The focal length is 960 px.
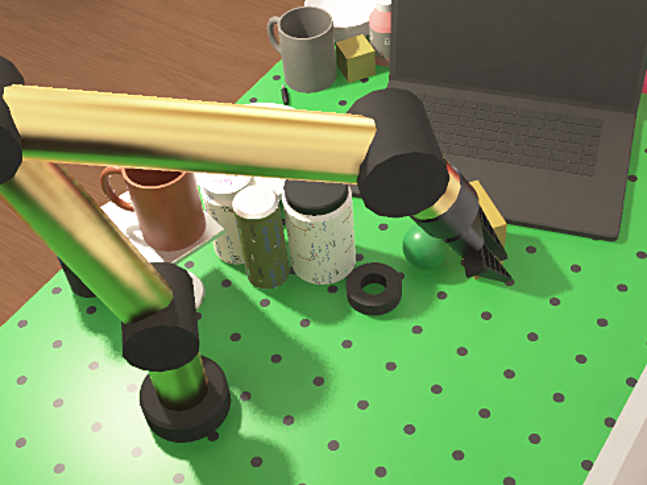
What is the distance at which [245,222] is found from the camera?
42.34 inches

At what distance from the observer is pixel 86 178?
2.555 metres

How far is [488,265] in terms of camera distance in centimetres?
90.9

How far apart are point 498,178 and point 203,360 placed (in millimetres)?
459

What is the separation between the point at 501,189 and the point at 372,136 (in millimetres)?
506

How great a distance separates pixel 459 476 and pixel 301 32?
2.358 feet

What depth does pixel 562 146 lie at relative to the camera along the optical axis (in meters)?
1.277

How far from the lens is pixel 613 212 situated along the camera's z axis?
1195 mm

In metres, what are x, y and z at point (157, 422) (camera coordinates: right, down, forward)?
(-0.176, 0.191, 1.016)

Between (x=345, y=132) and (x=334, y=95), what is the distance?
2.127 feet

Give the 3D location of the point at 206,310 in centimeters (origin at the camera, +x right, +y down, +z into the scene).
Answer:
(-14.1, 8.2, 115.3)

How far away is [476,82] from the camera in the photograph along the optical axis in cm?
135.4

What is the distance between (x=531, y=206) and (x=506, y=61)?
231mm

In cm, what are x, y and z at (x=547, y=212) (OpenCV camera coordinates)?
(28.1, -3.7, 120.3)

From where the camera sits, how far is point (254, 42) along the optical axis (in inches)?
114.01

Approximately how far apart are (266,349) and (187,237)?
0.558 ft

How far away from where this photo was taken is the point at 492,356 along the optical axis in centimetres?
108.1

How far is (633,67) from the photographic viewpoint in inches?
50.02
